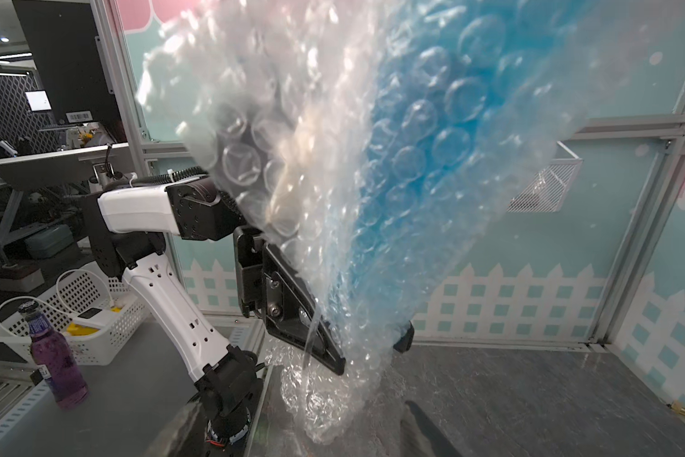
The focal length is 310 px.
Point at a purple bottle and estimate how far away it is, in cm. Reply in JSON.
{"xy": [58, 367], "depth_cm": 58.0}
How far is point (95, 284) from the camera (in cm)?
91.7
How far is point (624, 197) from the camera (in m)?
0.589
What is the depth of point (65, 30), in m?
0.647
